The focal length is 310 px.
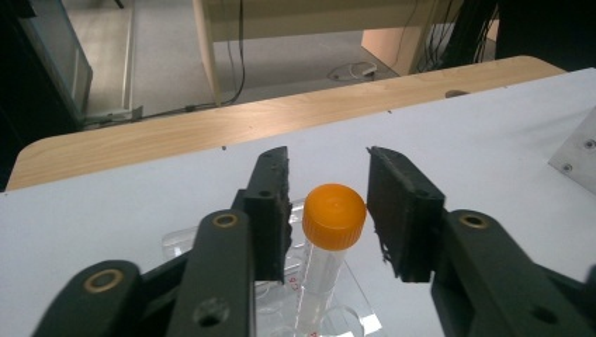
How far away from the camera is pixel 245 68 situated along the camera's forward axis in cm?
190.9

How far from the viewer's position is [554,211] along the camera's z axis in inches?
10.45

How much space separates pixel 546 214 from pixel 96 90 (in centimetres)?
196.9

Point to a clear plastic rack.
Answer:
[184,245]

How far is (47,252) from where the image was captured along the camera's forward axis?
0.708 ft

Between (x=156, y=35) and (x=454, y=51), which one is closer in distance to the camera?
(x=454, y=51)

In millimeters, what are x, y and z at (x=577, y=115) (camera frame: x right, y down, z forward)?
(351, -66, 380)

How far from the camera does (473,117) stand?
14.50 inches

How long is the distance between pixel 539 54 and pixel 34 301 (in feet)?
4.936

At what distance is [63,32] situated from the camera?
131.4 cm

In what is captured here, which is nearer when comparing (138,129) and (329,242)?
(329,242)

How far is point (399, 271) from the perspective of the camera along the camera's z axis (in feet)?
0.272

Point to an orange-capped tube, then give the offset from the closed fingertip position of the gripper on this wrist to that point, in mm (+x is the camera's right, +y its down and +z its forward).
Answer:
(335, 218), offset (2, 14, -17)

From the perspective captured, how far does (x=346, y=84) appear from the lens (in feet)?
5.941

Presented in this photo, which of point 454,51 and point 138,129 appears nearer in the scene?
point 138,129

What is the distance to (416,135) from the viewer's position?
0.335 m

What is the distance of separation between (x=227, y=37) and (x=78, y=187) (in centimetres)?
125.8

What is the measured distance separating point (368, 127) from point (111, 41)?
2.436 meters

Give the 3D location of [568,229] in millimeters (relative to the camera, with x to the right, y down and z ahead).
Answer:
(226, 51, 252)
